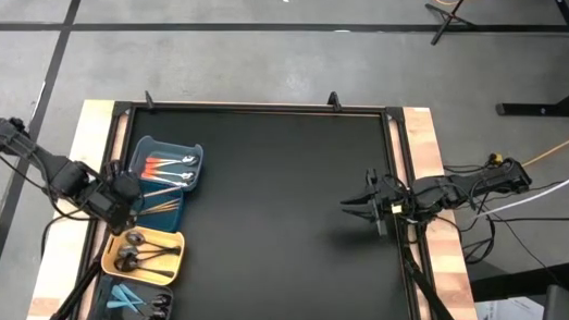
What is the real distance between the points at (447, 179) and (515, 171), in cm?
17.7
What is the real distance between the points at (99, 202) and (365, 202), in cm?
63.5
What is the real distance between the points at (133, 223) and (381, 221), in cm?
59.2
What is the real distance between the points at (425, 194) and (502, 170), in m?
0.26
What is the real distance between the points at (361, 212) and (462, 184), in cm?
24.7
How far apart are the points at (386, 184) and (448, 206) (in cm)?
15.2
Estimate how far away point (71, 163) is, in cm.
70.5
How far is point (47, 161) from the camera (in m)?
0.71
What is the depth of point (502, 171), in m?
0.85
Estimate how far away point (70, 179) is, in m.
0.69
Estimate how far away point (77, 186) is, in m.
0.71
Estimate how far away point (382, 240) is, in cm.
81.8
